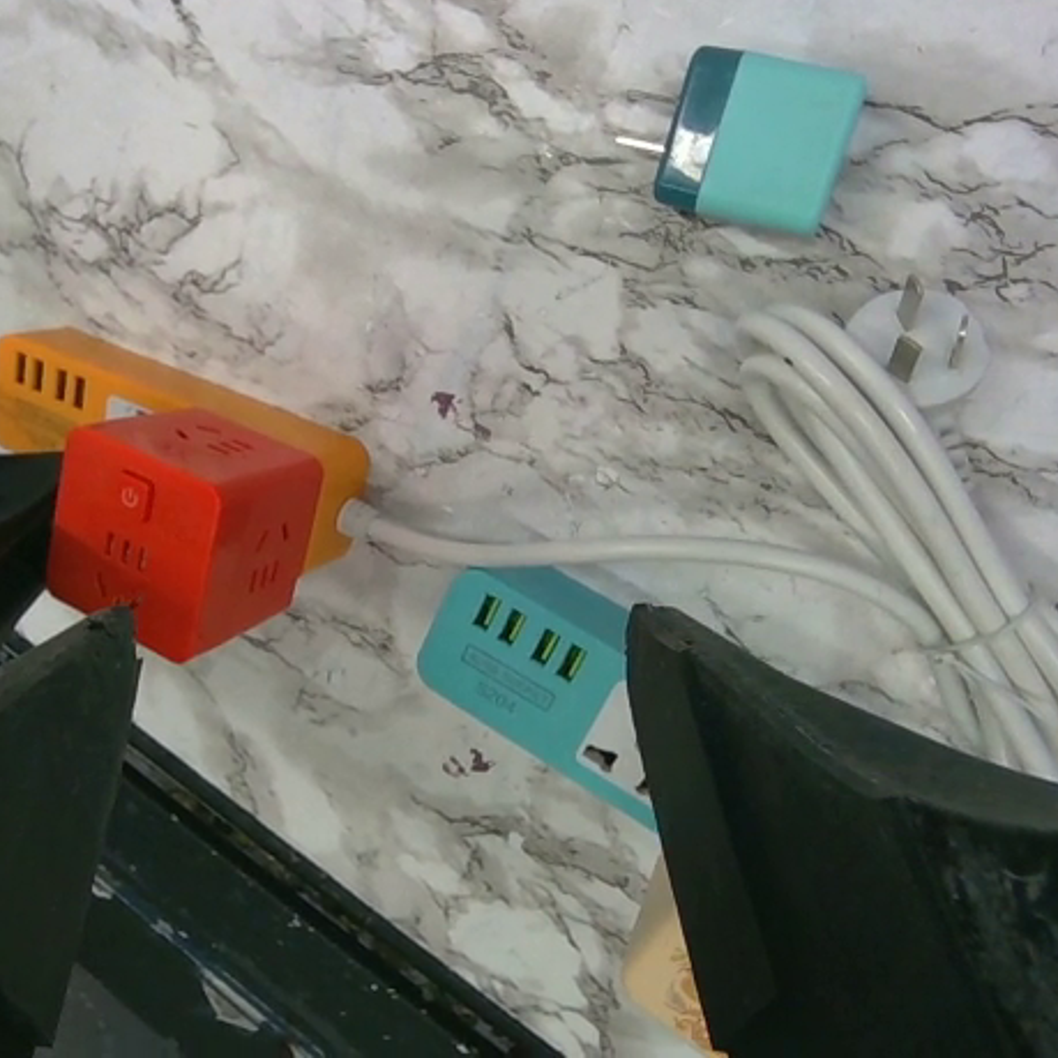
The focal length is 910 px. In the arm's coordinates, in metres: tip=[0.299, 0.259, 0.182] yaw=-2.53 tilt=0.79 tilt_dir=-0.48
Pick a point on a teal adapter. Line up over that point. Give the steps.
Teal adapter: pixel (754, 134)
Spot straight below the gripper: (622, 479)
Offset right in the picture ≈ 0.041 m
Offset up in the picture ≈ 0.098 m
Picture right, in the arm's axes = (cos(yaw), sin(yaw)) = (cos(-2.53), sin(-2.53)) = (-0.819, -0.574)
Picture up, in the arm's axes = (-sin(yaw), cos(yaw)) = (0.574, -0.819)
Move = offset right × picture right + offset up × picture up = 0.041 × (-0.819, -0.574) + 0.098 × (0.574, -0.819) = (0.023, -0.104) m
New position = tip + move = (0.299, 0.259) + (0.023, -0.104) = (0.322, 0.155) m
Length of the move = √(0.023² + (-0.104)²) = 0.107 m
Lined up before the move (within 0.02 m)? 0.107 ≥ 0.02, so no
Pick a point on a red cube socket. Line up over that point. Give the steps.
Red cube socket: pixel (185, 529)
Spot straight below the gripper: (622, 479)
Offset right in the picture ≈ -0.104 m
Offset up in the picture ≈ -0.005 m
Picture right, in the arm's axes = (cos(yaw), sin(yaw)) = (cos(-2.53), sin(-2.53)) = (-0.819, -0.574)
Picture up, in the arm's axes = (-sin(yaw), cos(yaw)) = (0.574, -0.819)
Move = offset right × picture right + offset up × picture up = -0.104 × (-0.819, -0.574) + (-0.005) × (0.574, -0.819) = (0.082, 0.064) m
New position = tip + move = (0.299, 0.259) + (0.082, 0.064) = (0.381, 0.323) m
Length of the move = √(0.082² + 0.064²) = 0.104 m
Lined up before the move (within 0.02 m)? 0.104 ≥ 0.02, so no
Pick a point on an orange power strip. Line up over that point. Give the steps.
Orange power strip: pixel (58, 390)
Spot straight below the gripper: (622, 479)
Offset right in the picture ≈ -0.212 m
Offset up in the picture ≈ 0.030 m
Picture right, in the arm's axes = (cos(yaw), sin(yaw)) = (cos(-2.53), sin(-2.53)) = (-0.819, -0.574)
Picture up, in the arm's axes = (-sin(yaw), cos(yaw)) = (0.574, -0.819)
Move = offset right × picture right + offset up × picture up = -0.212 × (-0.819, -0.574) + 0.030 × (0.574, -0.819) = (0.191, 0.097) m
New position = tip + move = (0.299, 0.259) + (0.191, 0.097) = (0.490, 0.356) m
Length of the move = √(0.191² + 0.097²) = 0.214 m
Lined up before the move (within 0.02 m)? 0.214 ≥ 0.02, so no
